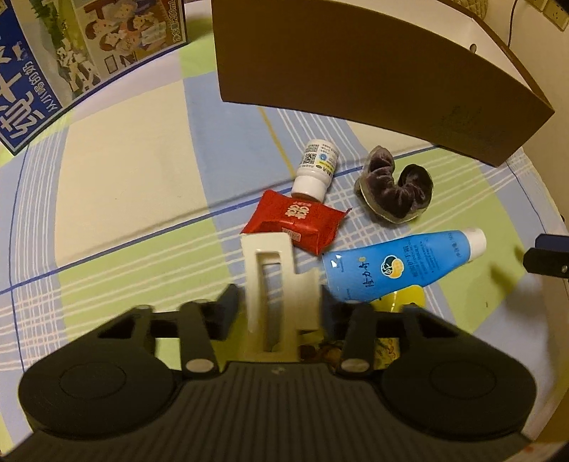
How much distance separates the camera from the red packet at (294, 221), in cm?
About 17 cm
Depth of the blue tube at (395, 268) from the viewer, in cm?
About 18 cm
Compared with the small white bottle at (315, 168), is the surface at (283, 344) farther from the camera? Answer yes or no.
No
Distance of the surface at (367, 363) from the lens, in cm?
About 6 cm
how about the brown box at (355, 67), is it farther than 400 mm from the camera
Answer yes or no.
No
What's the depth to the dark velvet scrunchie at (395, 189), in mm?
About 171 mm
